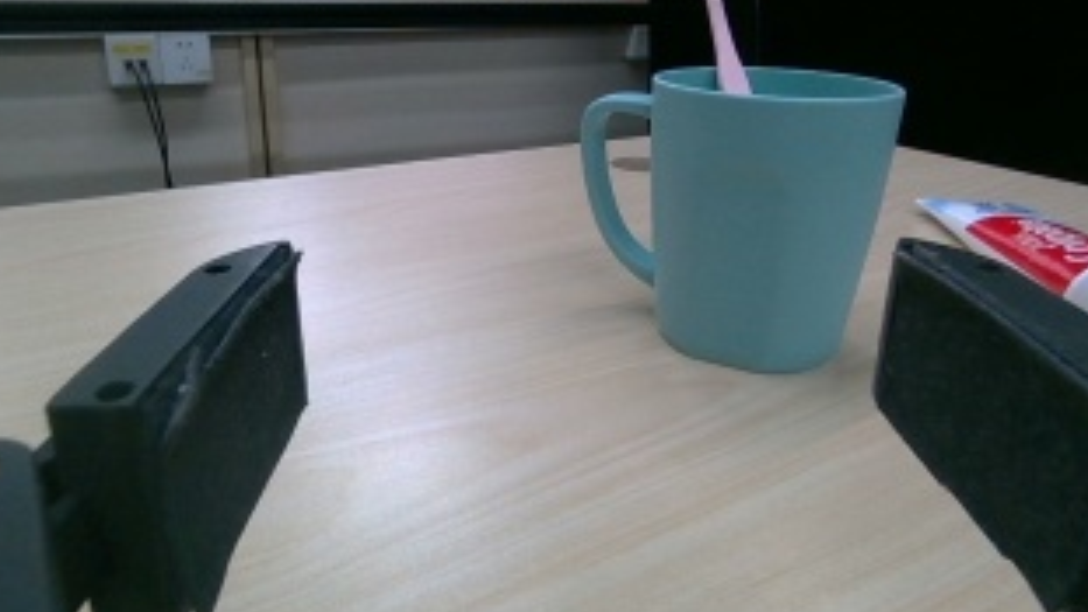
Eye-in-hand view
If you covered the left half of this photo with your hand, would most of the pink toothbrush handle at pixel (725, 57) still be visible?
Yes.
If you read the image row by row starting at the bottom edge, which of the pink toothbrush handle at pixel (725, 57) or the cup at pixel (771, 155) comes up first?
The cup.
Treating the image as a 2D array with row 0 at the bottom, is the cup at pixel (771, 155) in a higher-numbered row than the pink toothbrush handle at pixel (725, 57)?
No.
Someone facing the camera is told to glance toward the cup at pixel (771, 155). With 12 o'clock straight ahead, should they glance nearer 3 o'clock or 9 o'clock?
9 o'clock.
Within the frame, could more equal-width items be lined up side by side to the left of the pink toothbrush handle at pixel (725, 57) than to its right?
Yes.
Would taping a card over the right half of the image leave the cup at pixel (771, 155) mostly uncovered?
No.
